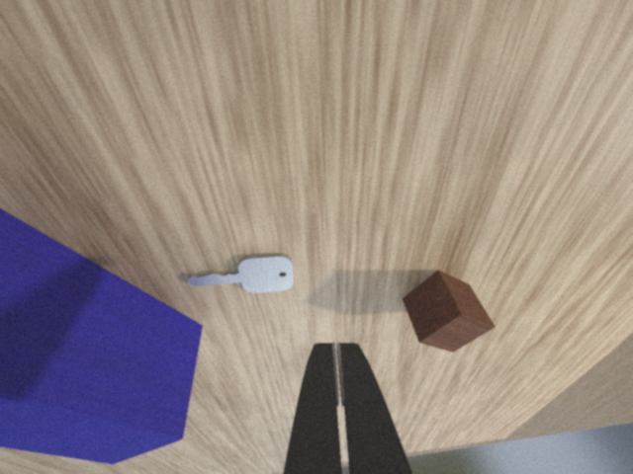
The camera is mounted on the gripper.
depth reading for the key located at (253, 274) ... 15.9 cm
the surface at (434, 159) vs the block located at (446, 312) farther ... The block located at (446, 312)
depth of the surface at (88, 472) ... 35.6 cm
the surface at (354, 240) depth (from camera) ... 15.5 cm
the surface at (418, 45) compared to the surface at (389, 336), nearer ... The surface at (418, 45)
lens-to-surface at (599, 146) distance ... 13.4 cm
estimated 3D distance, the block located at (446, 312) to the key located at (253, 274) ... 10.3 cm
